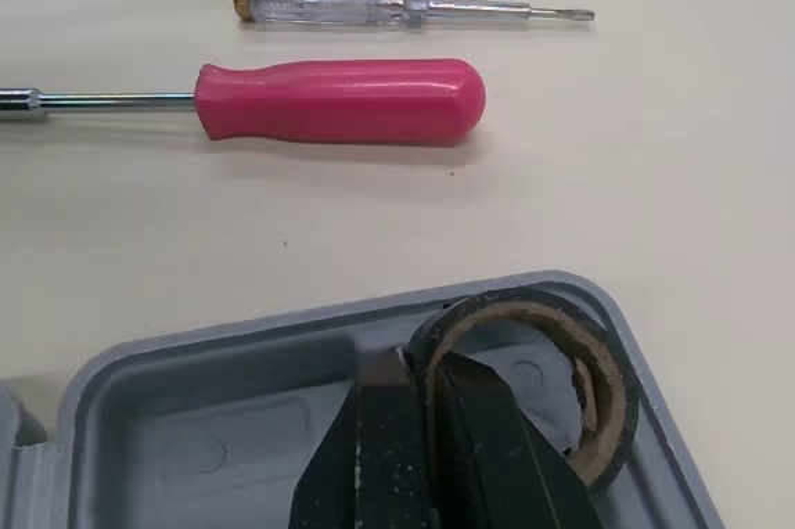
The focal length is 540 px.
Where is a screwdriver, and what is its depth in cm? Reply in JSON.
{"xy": [424, 101], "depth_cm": 15.5}
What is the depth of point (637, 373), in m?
0.111
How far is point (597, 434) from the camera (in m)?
0.098
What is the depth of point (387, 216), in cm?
15.8
